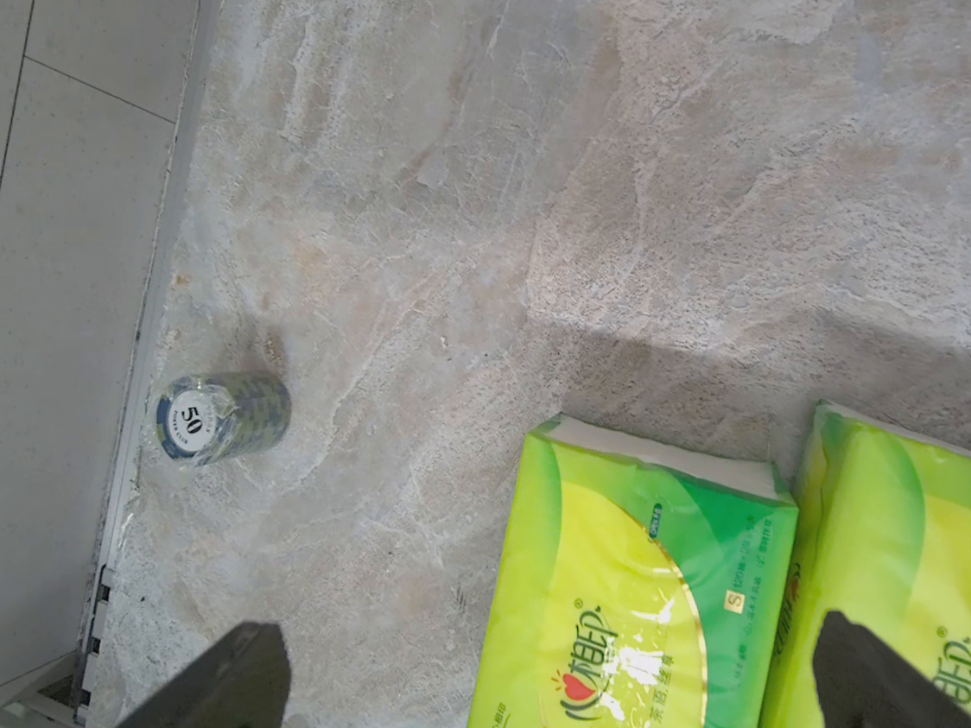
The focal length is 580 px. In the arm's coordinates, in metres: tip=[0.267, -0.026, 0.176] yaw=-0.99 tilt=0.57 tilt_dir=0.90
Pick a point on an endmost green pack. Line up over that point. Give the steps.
Endmost green pack: pixel (618, 694)
Spot straight below the gripper: (612, 499)
Error right in the image ≈ 0.001 m
Error up in the image ≈ -0.059 m
Image right, in the arm's axes = (cos(yaw), sin(yaw)) = (cos(-0.99), sin(-0.99)) = (0.549, -0.836)
Image up, in the arm's axes = (-sin(yaw), cos(yaw)) = (0.836, 0.549)
Move = error right × image right + error up × image up = 0.001 × (0.549, -0.836) + (-0.059) × (0.836, 0.549) = (-0.049, -0.033) m
Target = tip + move = (0.267, -0.026) + (-0.049, -0.033) = (0.218, -0.059) m
Distance to move = √((-0.049)² + (-0.033)²) = 0.059 m
Lined up already (within 0.02 m)? 0.059 ≥ 0.02, so no
